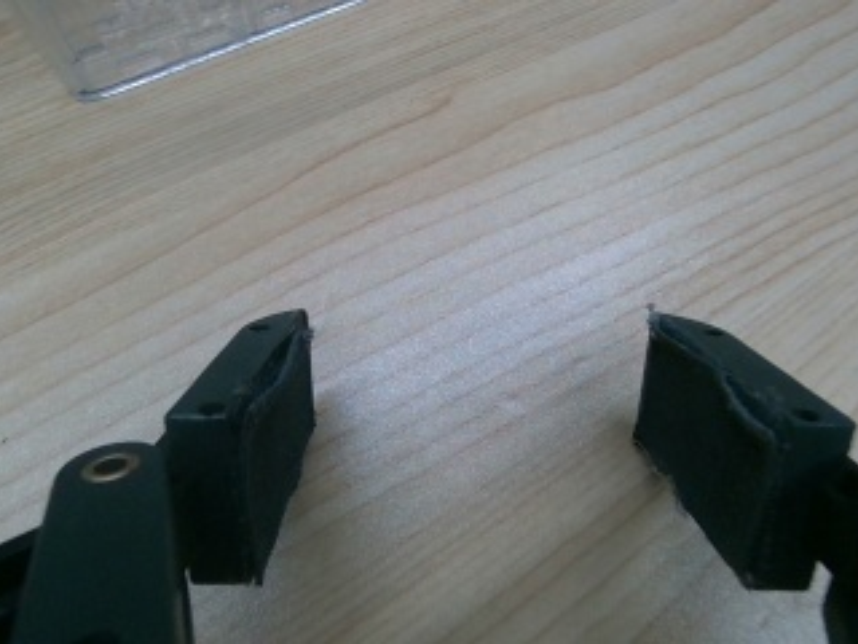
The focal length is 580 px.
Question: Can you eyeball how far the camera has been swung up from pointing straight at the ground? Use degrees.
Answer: 30

